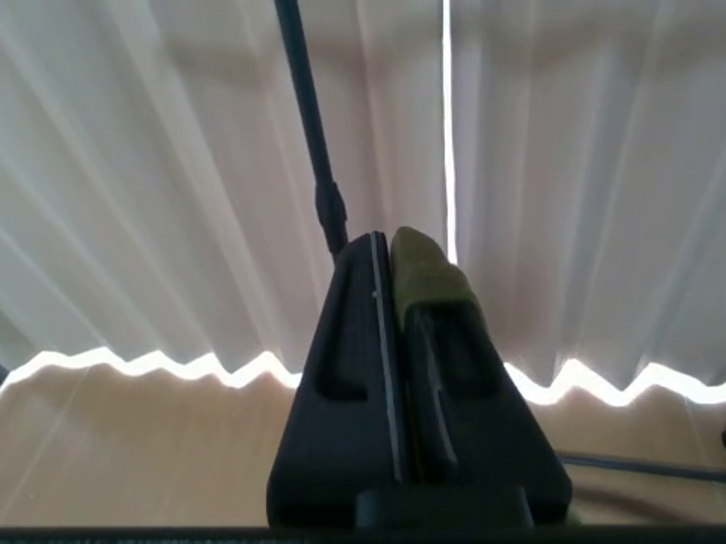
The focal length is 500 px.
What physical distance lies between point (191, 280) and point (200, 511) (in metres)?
0.540

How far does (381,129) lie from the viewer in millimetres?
757

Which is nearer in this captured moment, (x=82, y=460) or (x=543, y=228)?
(x=543, y=228)

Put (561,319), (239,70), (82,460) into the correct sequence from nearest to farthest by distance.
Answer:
(239,70) < (561,319) < (82,460)

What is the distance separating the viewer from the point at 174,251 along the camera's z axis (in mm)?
1050

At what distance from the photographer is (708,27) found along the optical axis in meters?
0.583

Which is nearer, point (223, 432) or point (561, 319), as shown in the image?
point (561, 319)

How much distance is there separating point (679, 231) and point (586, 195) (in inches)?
6.94

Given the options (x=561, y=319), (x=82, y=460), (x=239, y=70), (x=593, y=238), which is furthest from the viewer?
(x=82, y=460)

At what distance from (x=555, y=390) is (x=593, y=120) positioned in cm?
72.8

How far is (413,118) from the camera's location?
735 mm

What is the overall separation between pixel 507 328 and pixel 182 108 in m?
0.784

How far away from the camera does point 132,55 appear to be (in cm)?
71.4

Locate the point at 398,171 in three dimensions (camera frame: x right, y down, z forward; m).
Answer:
(0.058, -0.167, 0.813)

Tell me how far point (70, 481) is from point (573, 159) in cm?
136.0

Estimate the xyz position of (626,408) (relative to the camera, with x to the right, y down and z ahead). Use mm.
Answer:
(616, 320, 1147)

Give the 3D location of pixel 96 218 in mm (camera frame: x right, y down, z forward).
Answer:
(-559, -113, 1000)

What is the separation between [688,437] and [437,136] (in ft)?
2.959

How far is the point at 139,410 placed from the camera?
1319 millimetres

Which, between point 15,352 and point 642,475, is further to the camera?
point 15,352

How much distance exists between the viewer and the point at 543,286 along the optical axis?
0.967 m

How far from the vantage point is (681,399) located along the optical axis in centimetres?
113.9

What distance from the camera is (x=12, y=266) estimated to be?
45.60 inches
